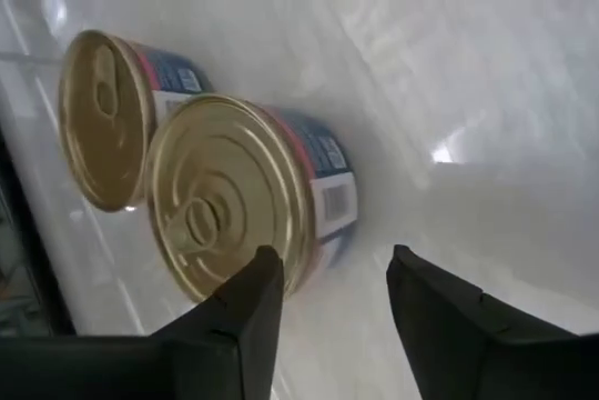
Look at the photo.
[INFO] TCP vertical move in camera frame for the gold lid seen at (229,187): Up
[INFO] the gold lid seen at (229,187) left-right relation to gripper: Left
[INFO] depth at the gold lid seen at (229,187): 13.2 centimetres
